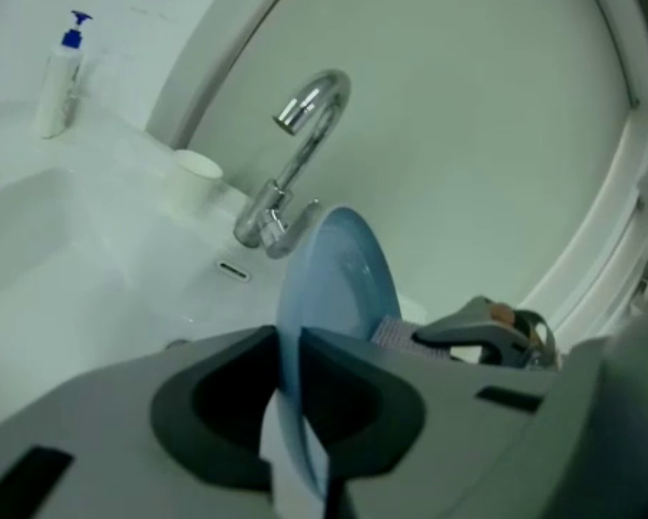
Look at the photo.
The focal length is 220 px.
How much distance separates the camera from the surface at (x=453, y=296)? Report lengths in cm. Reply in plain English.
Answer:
The camera sees the surface at (x=453, y=296) at a depth of 77.1 centimetres.
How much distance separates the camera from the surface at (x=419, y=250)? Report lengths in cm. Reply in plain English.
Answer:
The camera sees the surface at (x=419, y=250) at a depth of 64.5 centimetres.
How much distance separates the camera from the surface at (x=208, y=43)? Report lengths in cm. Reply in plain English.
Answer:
The camera sees the surface at (x=208, y=43) at a depth of 23.0 centimetres.
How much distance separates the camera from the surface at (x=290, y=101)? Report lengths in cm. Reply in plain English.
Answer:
The camera sees the surface at (x=290, y=101) at a depth of 13.1 centimetres.
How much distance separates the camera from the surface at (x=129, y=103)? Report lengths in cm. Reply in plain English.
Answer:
The camera sees the surface at (x=129, y=103) at a depth of 21.6 centimetres.
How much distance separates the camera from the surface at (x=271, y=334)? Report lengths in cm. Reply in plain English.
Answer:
The camera sees the surface at (x=271, y=334) at a depth of 10.3 centimetres.
